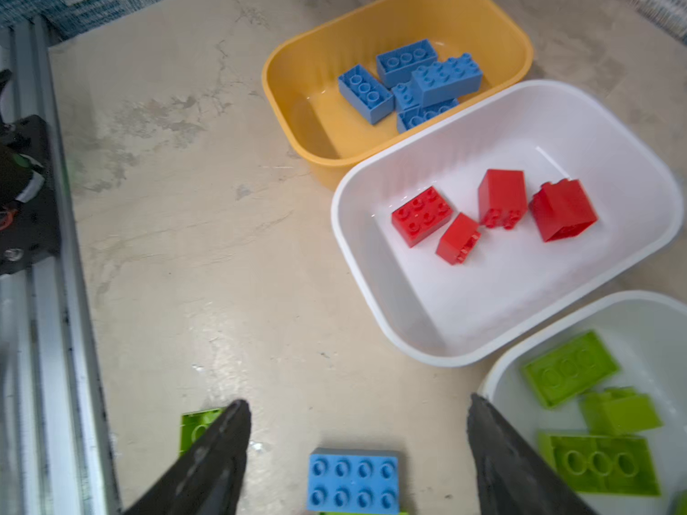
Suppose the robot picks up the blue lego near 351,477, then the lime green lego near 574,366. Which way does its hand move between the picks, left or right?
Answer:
right
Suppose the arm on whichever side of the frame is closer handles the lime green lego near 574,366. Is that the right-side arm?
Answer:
yes
